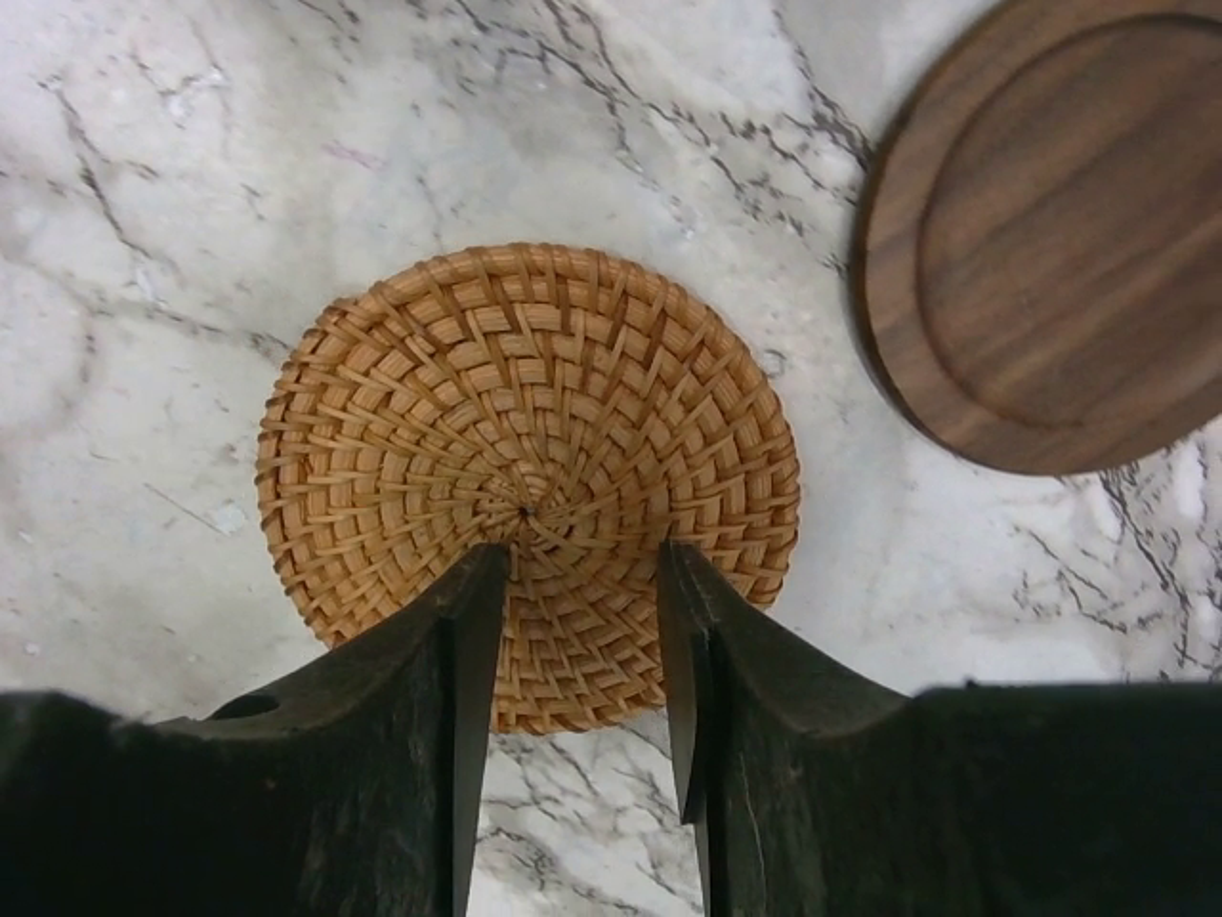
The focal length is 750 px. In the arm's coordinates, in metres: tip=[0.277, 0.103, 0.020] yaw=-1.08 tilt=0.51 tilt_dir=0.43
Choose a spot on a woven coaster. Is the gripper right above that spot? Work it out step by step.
Woven coaster: at (541, 400)
Where the gripper would land: (580, 547)
Error right in the picture ≈ -0.007 m
Error up in the picture ≈ 0.031 m
Picture right, in the arm's axes = (cos(yaw), sin(yaw)) = (cos(-1.08), sin(-1.08)) = (0.471, -0.882)
Picture up, in the arm's axes = (-sin(yaw), cos(yaw)) = (0.882, 0.471)
Move = error right × picture right + error up × picture up = -0.007 × (0.471, -0.882) + 0.031 × (0.882, 0.471) = (0.024, 0.021) m
Goal = tip + move = (0.277, 0.103) + (0.024, 0.021) = (0.301, 0.124) m
Length of the move = √(0.024² + 0.021²) = 0.032 m
Lined up (within 0.02 m)? 0.032 ≥ 0.02, so no
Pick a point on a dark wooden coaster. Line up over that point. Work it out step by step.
Dark wooden coaster: at (1037, 253)
Where the gripper would land: (580, 547)
Error right in the picture ≈ 0.082 m
Error up in the picture ≈ 0.058 m
Picture right, in the arm's axes = (cos(yaw), sin(yaw)) = (cos(-1.08), sin(-1.08)) = (0.471, -0.882)
Picture up, in the arm's axes = (-sin(yaw), cos(yaw)) = (0.882, 0.471)
Move = error right × picture right + error up × picture up = 0.082 × (0.471, -0.882) + 0.058 × (0.882, 0.471) = (0.090, -0.045) m
Goal = tip + move = (0.277, 0.103) + (0.090, -0.045) = (0.367, 0.058) m
Length of the move = √(0.090² + (-0.045)²) = 0.101 m
Lined up before the move (within 0.02 m)? 0.101 ≥ 0.02, so no
